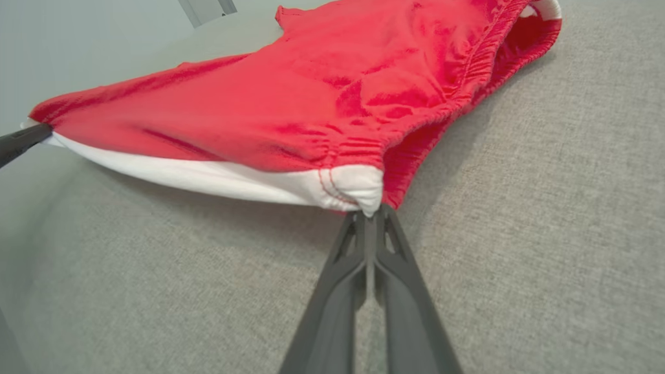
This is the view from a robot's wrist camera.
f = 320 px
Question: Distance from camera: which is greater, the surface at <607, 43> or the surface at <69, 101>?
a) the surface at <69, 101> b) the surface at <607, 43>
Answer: a)

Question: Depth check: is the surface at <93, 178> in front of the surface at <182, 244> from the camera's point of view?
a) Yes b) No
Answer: b)

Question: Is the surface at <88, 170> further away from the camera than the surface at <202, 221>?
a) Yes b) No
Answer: a)

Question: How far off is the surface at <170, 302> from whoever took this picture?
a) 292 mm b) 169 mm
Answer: b)

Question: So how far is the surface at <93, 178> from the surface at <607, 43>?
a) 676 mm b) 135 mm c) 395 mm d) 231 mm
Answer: c)

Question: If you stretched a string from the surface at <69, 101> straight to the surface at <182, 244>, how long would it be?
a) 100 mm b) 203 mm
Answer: b)

